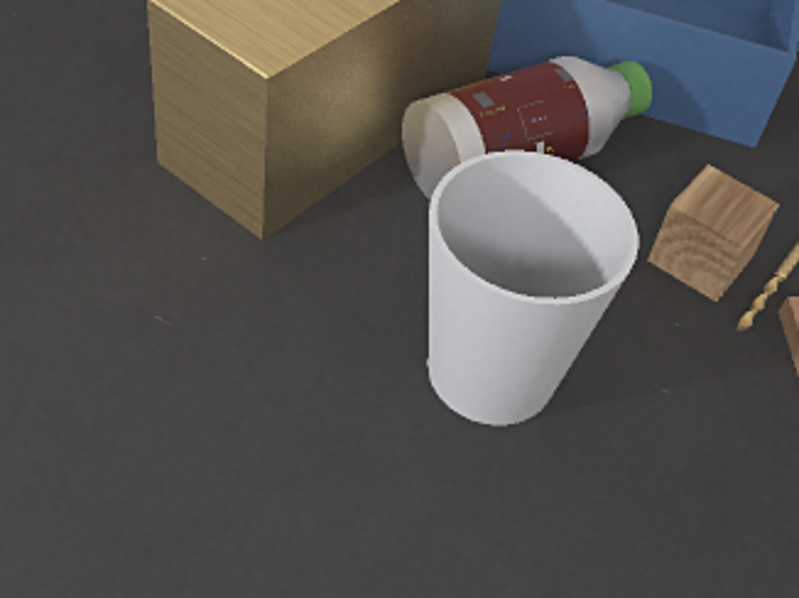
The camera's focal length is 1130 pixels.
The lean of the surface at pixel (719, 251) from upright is 1 degree.
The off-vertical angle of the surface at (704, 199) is 90 degrees.
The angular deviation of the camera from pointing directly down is 41 degrees.
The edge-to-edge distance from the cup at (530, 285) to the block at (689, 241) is 3 inches.
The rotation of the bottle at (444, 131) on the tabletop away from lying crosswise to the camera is 31 degrees.
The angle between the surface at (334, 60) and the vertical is 0 degrees.
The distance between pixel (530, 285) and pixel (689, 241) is 4 inches.
